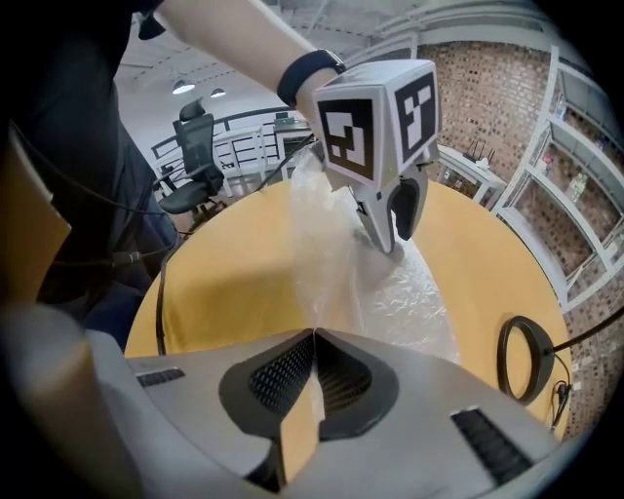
Need depth of the point at (210, 185) from the camera. No need to be exact. -> 0.99m
Find the depth of the point at (290, 387). No need to be exact. -> 0.08m
The point at (372, 134) and the point at (309, 213): which of them is farther from the lens? -> the point at (309, 213)
How long would a straight line from the point at (372, 134) to the point at (309, 213) be? No need to be exact. -> 0.19m
Does the point at (188, 164) lie farther from the camera than the point at (340, 257)? Yes or no? -> yes
Is distance camera to the point at (319, 314) smaller than 0.08m? Yes or no? -> no
how far the point at (188, 164) from the point at (290, 387)
No need to be exact. -> 1.79m
